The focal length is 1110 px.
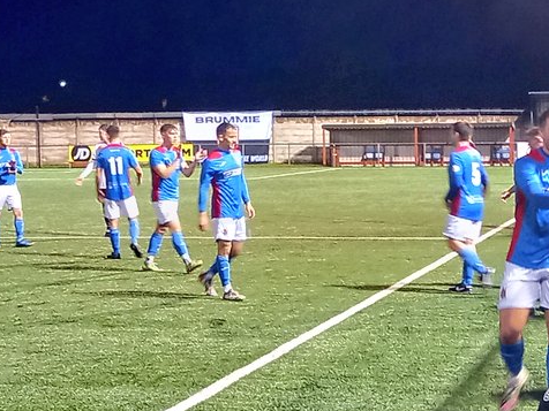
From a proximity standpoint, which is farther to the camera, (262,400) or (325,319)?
(325,319)

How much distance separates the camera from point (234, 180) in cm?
1258

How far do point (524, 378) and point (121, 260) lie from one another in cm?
1037

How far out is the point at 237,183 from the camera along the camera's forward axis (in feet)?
41.4

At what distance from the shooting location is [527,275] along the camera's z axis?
742cm

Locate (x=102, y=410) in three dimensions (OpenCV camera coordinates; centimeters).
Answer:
(-119, 142, 780)

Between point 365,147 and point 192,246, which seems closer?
point 192,246

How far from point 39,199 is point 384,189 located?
10.0m

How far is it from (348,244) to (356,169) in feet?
97.6

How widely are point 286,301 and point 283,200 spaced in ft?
53.6

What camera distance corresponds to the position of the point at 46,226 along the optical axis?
23128 mm

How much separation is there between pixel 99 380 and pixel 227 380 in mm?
1014

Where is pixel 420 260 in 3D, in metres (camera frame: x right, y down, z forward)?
(2.14, 0.81, 16.21)

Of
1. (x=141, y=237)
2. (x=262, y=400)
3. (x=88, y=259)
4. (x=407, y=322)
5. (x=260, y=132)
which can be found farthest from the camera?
(x=260, y=132)

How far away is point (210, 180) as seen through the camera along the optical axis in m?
12.7

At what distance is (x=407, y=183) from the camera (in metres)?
36.3

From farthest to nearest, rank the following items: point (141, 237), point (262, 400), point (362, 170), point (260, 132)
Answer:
point (260, 132) → point (362, 170) → point (141, 237) → point (262, 400)

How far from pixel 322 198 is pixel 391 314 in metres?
18.0

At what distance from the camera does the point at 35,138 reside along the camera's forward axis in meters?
59.6

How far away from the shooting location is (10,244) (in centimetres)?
1949

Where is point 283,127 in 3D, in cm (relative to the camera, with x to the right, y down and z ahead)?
(46, -401, 5697)

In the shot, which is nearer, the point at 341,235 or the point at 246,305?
the point at 246,305

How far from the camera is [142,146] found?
49260 mm
